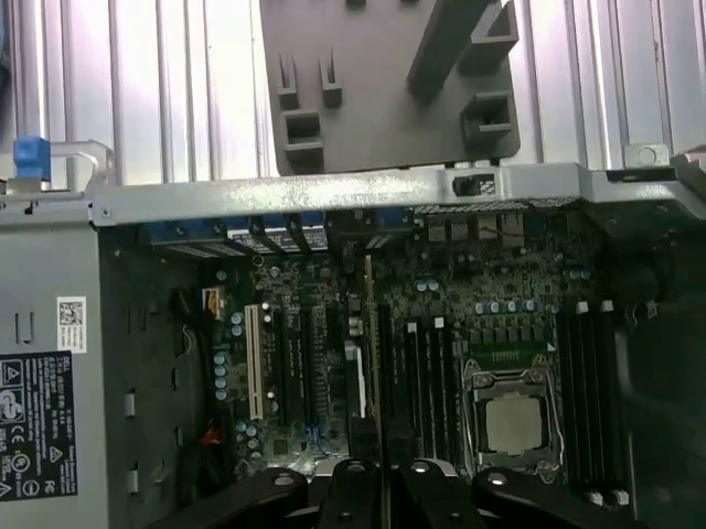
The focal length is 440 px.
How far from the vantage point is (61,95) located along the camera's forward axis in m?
0.361

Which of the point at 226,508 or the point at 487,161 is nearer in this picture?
the point at 226,508

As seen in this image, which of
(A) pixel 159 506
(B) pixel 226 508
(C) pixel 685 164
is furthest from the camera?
(A) pixel 159 506

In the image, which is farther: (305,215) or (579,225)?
(579,225)

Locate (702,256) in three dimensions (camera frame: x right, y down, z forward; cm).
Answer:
(21.5, -0.9, 26.4)

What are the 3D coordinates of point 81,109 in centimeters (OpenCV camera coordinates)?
(-22.6, -13.5, 36.2)

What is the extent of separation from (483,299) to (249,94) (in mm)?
259

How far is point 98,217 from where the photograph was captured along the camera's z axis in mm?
193

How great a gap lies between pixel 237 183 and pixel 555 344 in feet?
0.929

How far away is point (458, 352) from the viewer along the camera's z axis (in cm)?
34.7

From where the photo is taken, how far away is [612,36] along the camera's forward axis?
38.6 centimetres

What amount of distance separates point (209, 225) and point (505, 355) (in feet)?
0.814

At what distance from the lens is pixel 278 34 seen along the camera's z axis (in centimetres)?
36.5

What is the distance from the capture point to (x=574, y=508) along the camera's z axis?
0.322 ft

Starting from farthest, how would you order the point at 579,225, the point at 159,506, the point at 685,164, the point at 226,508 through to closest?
the point at 579,225 → the point at 159,506 → the point at 685,164 → the point at 226,508

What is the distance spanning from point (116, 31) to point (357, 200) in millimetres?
315

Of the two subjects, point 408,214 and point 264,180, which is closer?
point 264,180

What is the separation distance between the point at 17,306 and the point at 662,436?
0.402 metres

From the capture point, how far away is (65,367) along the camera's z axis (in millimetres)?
194

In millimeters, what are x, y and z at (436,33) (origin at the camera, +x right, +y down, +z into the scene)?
(56, -156, 285)

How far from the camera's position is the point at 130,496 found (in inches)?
8.41

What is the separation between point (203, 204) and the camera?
19.4 centimetres

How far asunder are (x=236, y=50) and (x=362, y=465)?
0.363m
